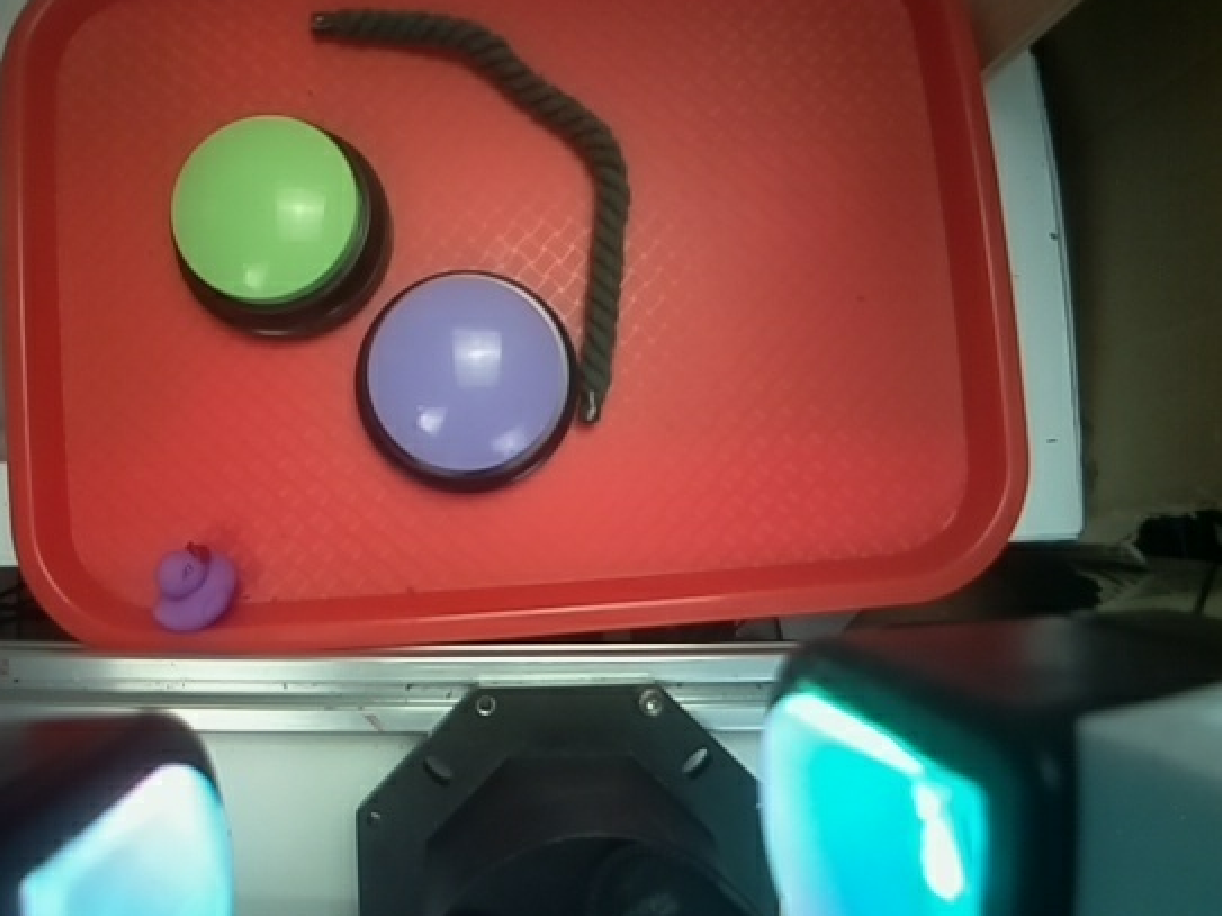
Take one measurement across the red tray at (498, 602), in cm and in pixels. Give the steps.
Actual span ≈ 42.9 cm
Edges: (3, 299), (1009, 282)
Span in pixels = √((1009 − 3)² + (299 − 282)²) = 1006 px
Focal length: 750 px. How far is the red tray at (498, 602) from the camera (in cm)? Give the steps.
Depth = focal length × actual span / span in pixels = 750 × 42.9 / 1006 = 32.0 cm
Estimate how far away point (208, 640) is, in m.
0.300
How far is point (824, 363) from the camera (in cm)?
31.6
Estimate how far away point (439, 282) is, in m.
0.284
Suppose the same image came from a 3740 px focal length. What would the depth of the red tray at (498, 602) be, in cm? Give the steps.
Depth = focal length × actual span / span in pixels = 3740 × 42.9 / 1006 = 159.5 cm
